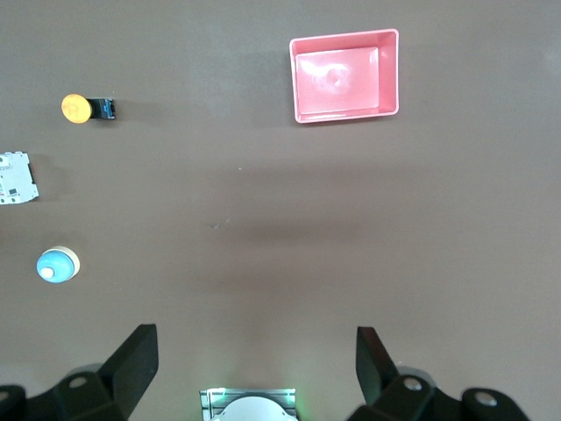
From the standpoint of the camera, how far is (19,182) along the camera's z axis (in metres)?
0.535

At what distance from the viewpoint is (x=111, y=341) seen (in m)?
0.660

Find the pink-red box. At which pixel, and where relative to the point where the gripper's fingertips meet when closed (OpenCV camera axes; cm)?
[343,75], offset (10.4, -26.9, 35.6)

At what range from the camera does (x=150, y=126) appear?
1.781 feet

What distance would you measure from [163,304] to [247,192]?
0.272 metres

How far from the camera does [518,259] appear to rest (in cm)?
60.9

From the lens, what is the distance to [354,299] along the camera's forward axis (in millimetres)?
632

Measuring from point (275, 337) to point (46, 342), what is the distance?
451 mm

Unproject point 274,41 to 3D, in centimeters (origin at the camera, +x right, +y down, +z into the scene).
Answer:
(-1.2, -25.6, 50.7)

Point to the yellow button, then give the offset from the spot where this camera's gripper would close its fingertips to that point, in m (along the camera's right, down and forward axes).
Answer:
(76, 110), offset (-0.272, -0.200, 0.298)

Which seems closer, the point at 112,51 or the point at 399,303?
the point at 112,51

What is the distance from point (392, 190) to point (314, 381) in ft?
1.366

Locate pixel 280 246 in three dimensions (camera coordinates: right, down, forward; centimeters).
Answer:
(-0.5, 6.2, 60.2)

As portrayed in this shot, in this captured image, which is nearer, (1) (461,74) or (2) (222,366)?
(1) (461,74)

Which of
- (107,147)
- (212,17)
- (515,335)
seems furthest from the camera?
(515,335)

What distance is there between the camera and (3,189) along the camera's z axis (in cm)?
50.8

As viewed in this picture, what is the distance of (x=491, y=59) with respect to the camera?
0.514 m

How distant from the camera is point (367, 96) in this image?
1.733ft

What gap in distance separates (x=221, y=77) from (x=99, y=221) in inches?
12.77
